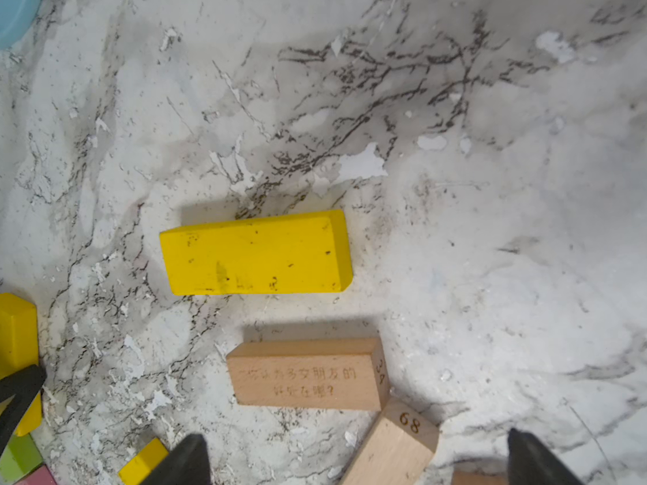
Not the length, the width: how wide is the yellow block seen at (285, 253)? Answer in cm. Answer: I'd say 3.1 centimetres.
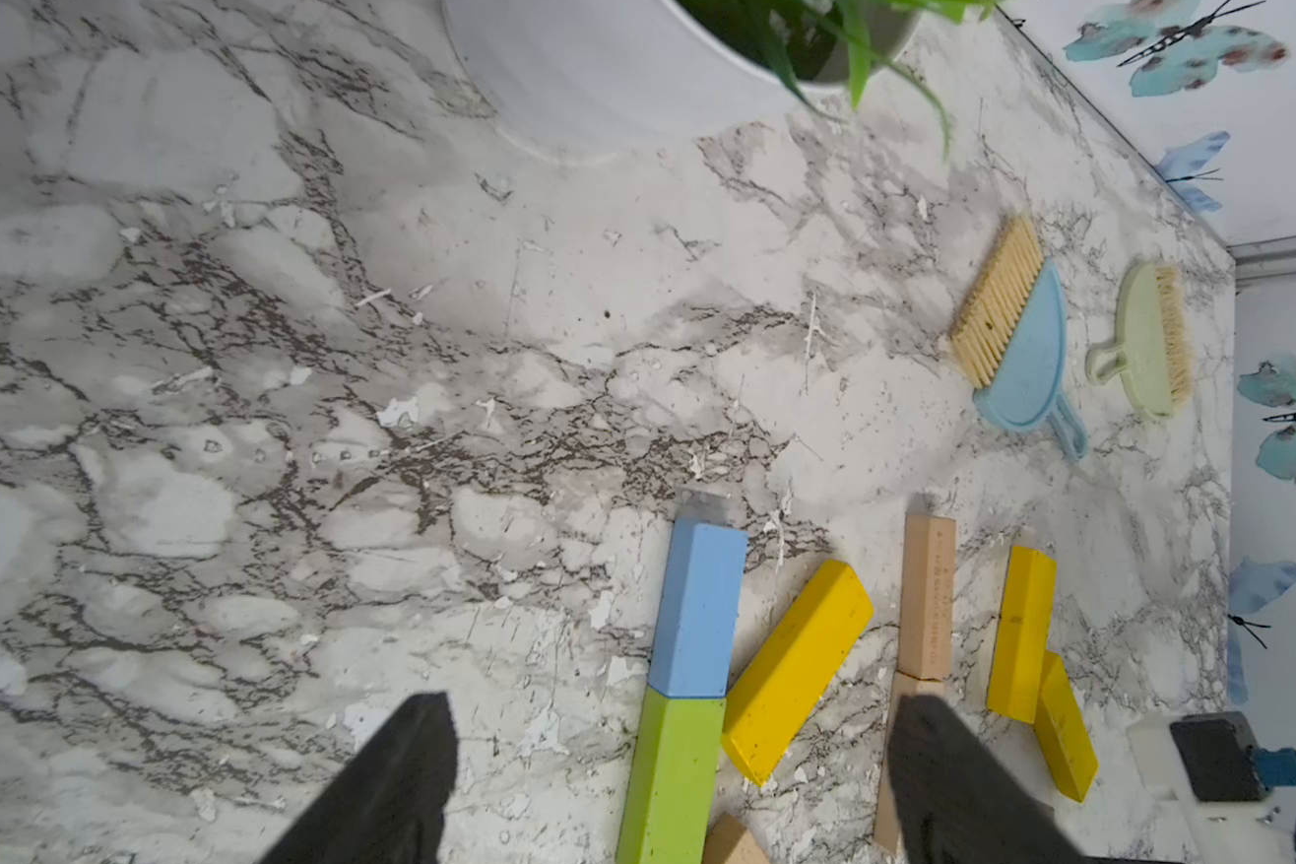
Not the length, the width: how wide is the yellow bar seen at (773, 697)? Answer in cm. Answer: I'd say 3.4 centimetres.
